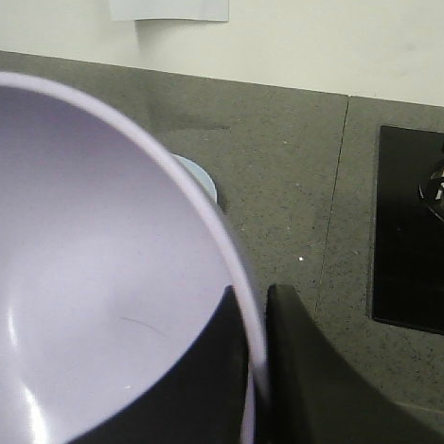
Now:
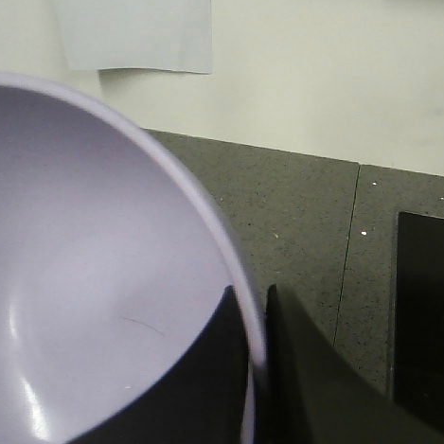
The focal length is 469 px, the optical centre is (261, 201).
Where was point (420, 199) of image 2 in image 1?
[398, 118]
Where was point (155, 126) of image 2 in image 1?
[181, 70]
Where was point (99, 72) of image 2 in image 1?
[136, 22]
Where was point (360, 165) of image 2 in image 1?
[349, 97]
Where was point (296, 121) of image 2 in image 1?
[298, 60]
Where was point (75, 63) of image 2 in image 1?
[118, 13]
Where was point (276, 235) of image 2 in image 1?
[285, 142]
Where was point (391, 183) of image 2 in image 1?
[374, 108]
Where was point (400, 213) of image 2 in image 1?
[382, 127]
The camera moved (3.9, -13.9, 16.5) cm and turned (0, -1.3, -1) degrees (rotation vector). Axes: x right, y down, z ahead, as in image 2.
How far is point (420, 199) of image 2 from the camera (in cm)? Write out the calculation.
Match in image 1: (398, 118)
Lens distortion: small
With the camera's turn undone = (398, 118) rotated by (0, 1.3, 1) degrees = (411, 120)
Disparity in y = 120 − 199 = -79 px
Pixels from centre = 120 − 201 = -81 px
Depth = (focal length × move down − pixels from centre × move ahead) / disparity = (469 × (-13.9) − (-81) × 16.5) / (-79) = (-6519.1 − (-1336.5)) / (-79) = -5182.6 / (-79) = 65.6 cm
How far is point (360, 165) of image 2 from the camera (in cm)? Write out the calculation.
Match in image 1: (349, 97)
Lens distortion: small
With the camera's turn undone = (349, 97) rotated by (0, 1.3, 1) degrees = (362, 98)
Disparity in y = 98 − 165 = -67 px
Pixels from centre = 98 − 201 = -103 px
Depth = (focal length × move down − pixels from centre × move ahead) / disparity = (469 × (-13.9) − (-103) × 16.5) / (-67) = (-6519.1 − (-1699.5)) / (-67) = -4819.6 / (-67) = 71.9 cm
